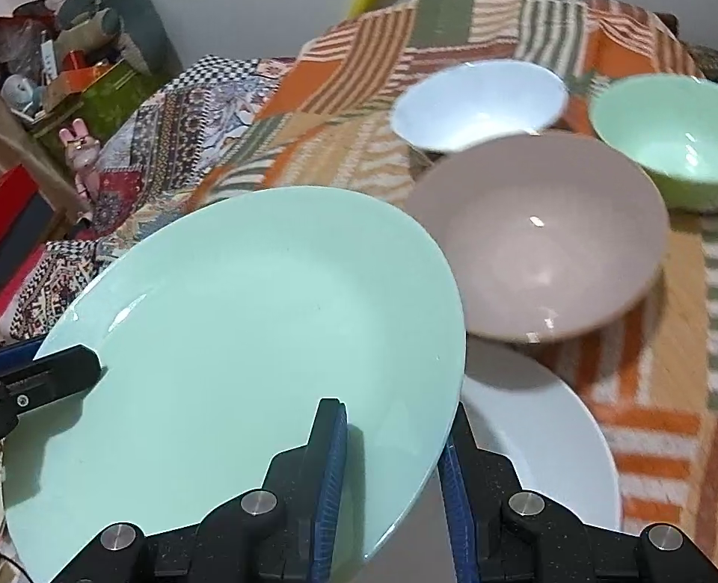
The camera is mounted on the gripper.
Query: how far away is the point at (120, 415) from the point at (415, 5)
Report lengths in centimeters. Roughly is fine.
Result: The distance is about 71 cm.
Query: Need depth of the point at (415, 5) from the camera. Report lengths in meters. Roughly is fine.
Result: 0.63 m.
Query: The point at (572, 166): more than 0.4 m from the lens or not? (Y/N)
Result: N
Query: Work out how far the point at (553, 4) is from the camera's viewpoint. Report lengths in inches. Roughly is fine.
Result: 21 in or so.
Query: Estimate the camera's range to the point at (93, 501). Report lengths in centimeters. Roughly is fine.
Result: I'd estimate 13 cm.
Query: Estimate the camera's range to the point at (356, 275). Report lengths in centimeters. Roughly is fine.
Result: It's 16 cm away.
